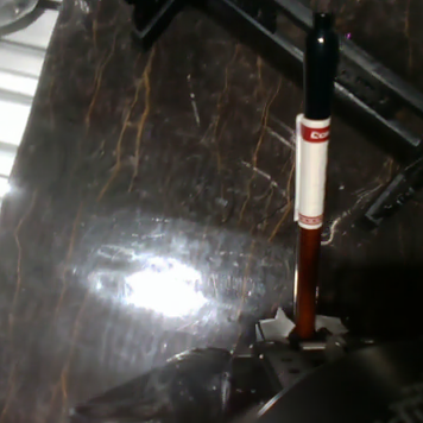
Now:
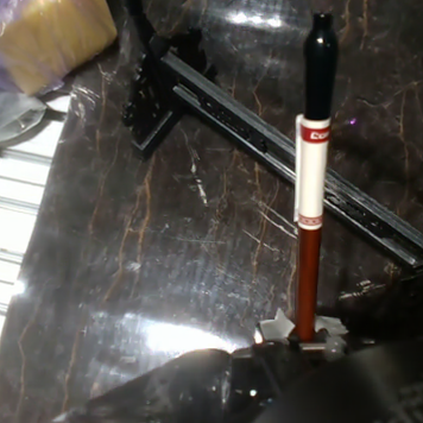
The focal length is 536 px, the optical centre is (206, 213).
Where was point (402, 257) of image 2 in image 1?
[407, 139]
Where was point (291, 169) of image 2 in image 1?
[299, 50]
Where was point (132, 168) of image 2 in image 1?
[131, 59]
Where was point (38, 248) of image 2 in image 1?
[33, 141]
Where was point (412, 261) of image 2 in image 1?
[417, 142]
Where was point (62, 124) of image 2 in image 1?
[57, 12]
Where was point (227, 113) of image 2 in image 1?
out of view
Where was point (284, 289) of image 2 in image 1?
[284, 183]
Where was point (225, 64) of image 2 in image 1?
out of view
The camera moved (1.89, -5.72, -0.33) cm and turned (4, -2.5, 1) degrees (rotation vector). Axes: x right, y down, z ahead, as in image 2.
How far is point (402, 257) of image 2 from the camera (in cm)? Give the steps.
In image 1: (407, 139)
Lens distortion: small
With the camera's turn undone = (407, 139) rotated by (-4, 2.5, -1) degrees = (432, 172)
Parallax in y = 172 − 257 = -85 px
Pixels from centre = 172 − 213 = -41 px
Depth = (focal length × move down − pixels from centre × move ahead) ÷ parallax = (536 × (-5.72) − (-41) × (-0.33)) ÷ (-85) = (-3065.92 − 13.53) ÷ (-85) = -3079.45 ÷ (-85) = 36.2 cm
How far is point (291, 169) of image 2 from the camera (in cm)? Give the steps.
In image 1: (299, 50)
Lens distortion: small
With the camera's turn undone = (299, 50) rotated by (-4, 2.5, -1) degrees = (319, 87)
Parallax in y = 87 − 169 = -82 px
Pixels from centre = 87 − 213 = -126 px
Depth = (focal length × move down − pixels from centre × move ahead) ÷ parallax = (536 × (-5.72) − (-126) × (-0.33)) ÷ (-82) = (-3065.92 − 41.58) ÷ (-82) = -3107.5 ÷ (-82) = 37.9 cm
